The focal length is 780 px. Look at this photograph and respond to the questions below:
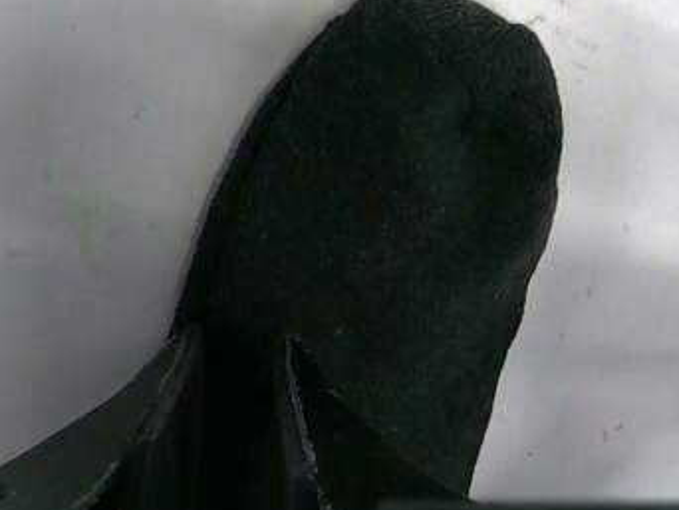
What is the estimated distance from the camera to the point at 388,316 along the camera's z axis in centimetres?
17.2

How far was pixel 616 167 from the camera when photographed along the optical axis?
0.215 metres

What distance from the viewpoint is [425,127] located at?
0.545 feet

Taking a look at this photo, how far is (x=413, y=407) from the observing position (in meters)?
0.181

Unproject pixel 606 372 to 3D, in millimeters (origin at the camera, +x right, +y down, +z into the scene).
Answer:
(79, 35, 239)

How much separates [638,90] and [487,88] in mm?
62

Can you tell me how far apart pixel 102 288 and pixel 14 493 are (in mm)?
71

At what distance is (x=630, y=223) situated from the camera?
0.225 metres

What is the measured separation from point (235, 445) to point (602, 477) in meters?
0.144

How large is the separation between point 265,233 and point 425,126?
4.2 cm

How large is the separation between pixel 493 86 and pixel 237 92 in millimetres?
60

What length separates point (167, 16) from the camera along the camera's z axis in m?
0.132

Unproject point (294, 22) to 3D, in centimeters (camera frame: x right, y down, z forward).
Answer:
(-0.9, -4.4, 14.7)

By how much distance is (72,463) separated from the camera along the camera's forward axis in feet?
0.268

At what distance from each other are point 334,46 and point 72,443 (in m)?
0.094

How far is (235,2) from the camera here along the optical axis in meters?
0.139

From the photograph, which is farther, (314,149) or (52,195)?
(314,149)

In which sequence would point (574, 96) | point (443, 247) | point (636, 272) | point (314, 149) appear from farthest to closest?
point (636, 272), point (574, 96), point (443, 247), point (314, 149)

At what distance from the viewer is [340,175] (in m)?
0.158

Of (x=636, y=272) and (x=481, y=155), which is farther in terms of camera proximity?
(x=636, y=272)

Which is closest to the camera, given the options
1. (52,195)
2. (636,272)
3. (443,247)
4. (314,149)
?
(52,195)

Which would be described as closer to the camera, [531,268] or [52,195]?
[52,195]

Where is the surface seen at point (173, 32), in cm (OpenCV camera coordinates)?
(-2.9, -3.9, 13.4)
